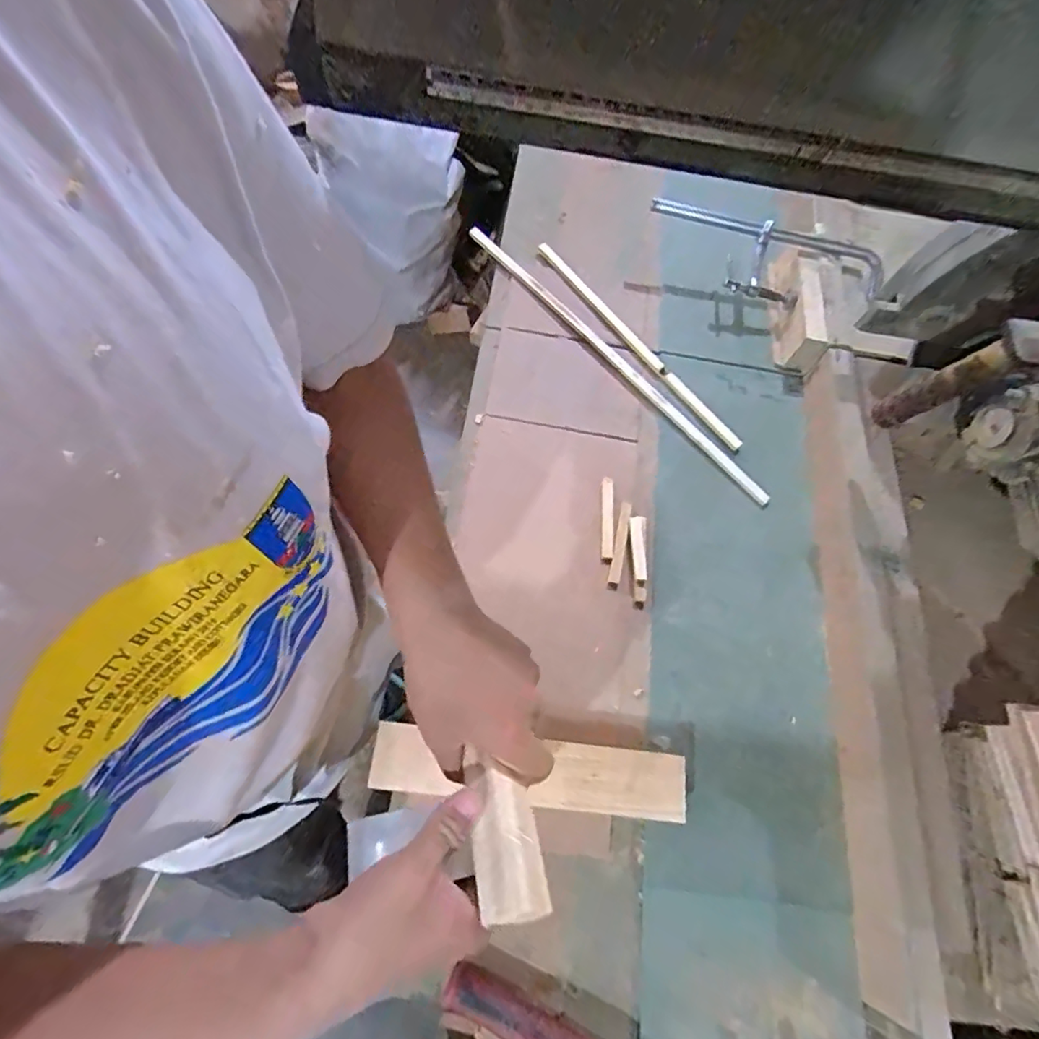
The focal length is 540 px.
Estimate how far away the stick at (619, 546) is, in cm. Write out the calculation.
Opposite edges: (628, 503), (613, 590)
Actual size ≈ 10.8 cm
Size in the image = √((628 − 613)² + (590 − 503)²) = 88 px
Distance = focal length × actual size ÷ size in the image = 540 × 10.8 ÷ 88 = 66.3 cm
